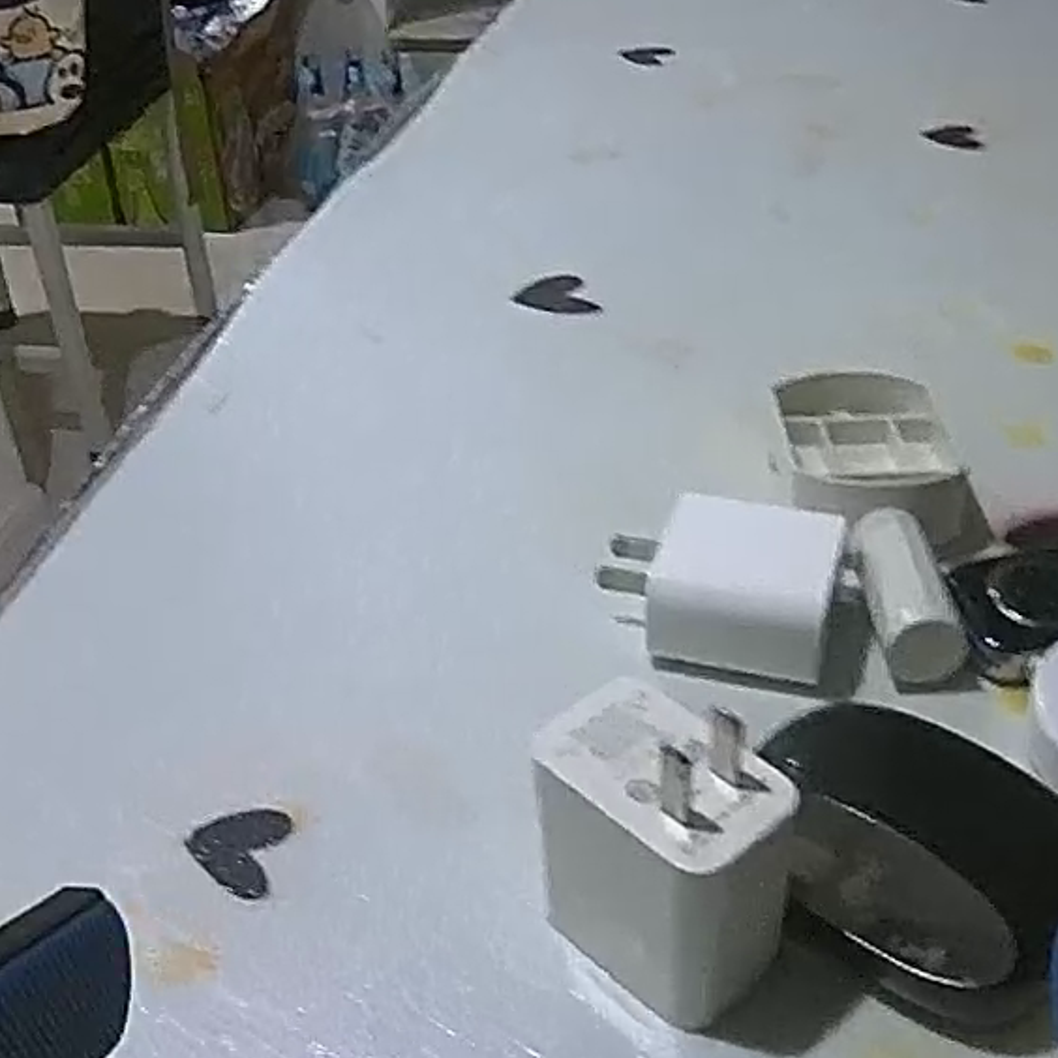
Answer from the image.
Q1. A crop window starts centred on the image; to move it farther from the small white cylinder located at 905,595, should it slide left or right?
[a] left
[b] right
A1. a

Q2. If this photo were rotated 180 degrees, which would then sit nearer the top edge, the upright white charger located at 661,850 or the small white cylinder located at 905,595?
[a] the small white cylinder
[b] the upright white charger
A2. b

Q3. Where would the compartmented beige tray located at 869,438 land, top or bottom, once the image is given a quarter-turn clockwise?
[a] bottom
[b] top
A3. a

Q4. Suppose a caption reads 'the upright white charger located at 661,850 appears on the right side of the small white cylinder located at 905,595'. Is the caption in error?
[a] yes
[b] no
A4. a

Q5. To start with the rightmost of the two items in the image, which should the arm pick up, the black mouse located at 923,865 or the upright white charger located at 661,850?
[a] the black mouse
[b] the upright white charger
A5. a

